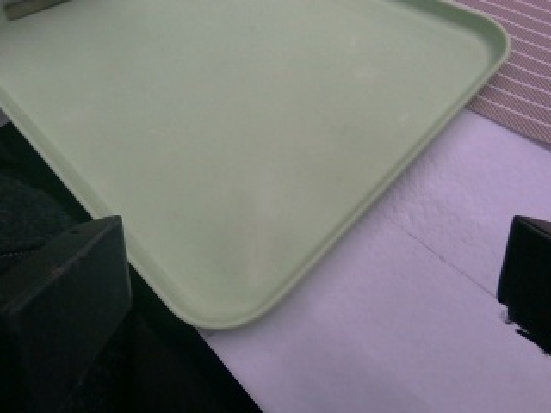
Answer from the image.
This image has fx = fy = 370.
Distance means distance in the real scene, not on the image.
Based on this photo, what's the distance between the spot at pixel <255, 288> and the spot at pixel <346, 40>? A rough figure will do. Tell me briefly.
The distance is about 19 centimetres.

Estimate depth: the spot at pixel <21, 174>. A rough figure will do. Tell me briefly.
Roughly 32 centimetres.

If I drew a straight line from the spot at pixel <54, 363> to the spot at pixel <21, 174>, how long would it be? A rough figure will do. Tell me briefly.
I'd say 32 centimetres.

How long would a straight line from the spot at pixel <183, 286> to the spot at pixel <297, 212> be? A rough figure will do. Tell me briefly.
Close to 7 centimetres.

